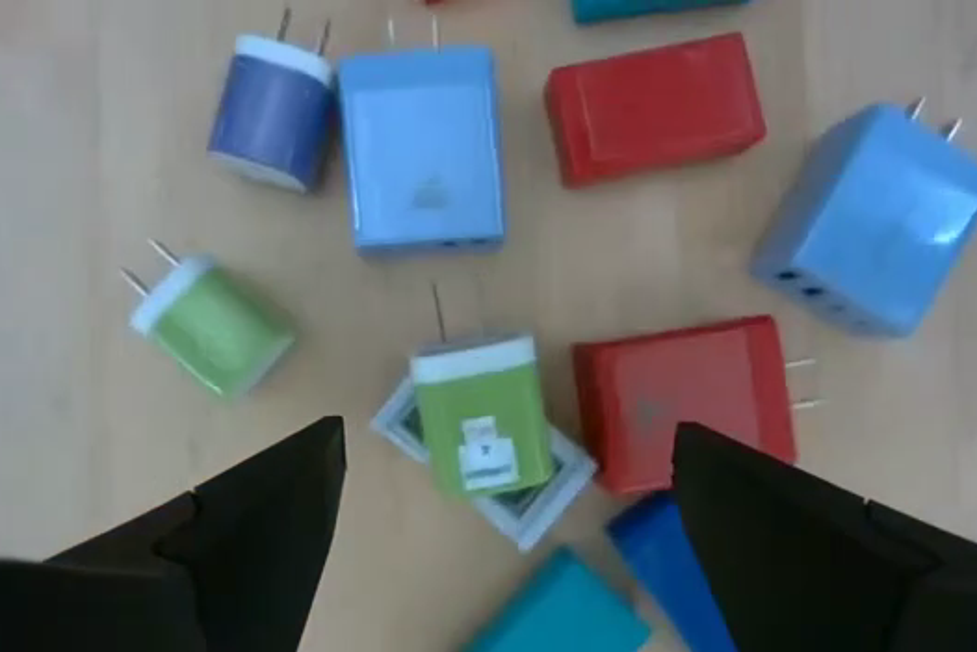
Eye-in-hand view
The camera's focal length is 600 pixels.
* **the green charger located at 207,322 from fingertips, gripper axes (mm; use signs: + is right and down and forward):** -78, -3, 63
* **lateral and vertical end effector move to the light blue block located at 886,203 (mm; positive means right and down):** 121, -33
* **tool tip to the light blue block located at 886,203 along axis (mm):** 86
